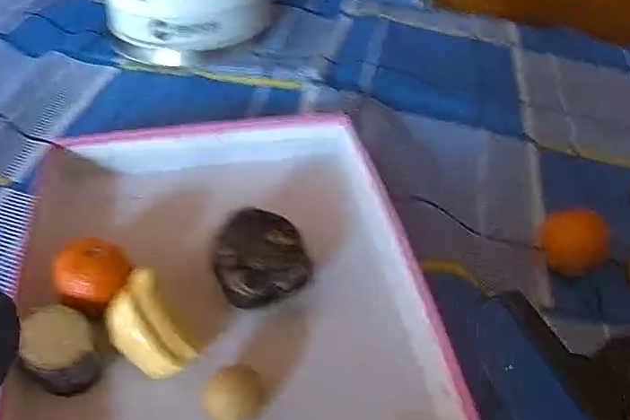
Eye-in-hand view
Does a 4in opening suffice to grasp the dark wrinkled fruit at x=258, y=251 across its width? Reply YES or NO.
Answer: YES
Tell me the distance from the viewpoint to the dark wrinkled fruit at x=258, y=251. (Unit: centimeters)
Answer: Roughly 25.7cm.
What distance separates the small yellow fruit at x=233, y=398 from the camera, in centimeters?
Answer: 20.1cm, roughly.
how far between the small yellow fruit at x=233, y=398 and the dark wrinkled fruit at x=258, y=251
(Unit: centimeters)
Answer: It's about 7.5cm.
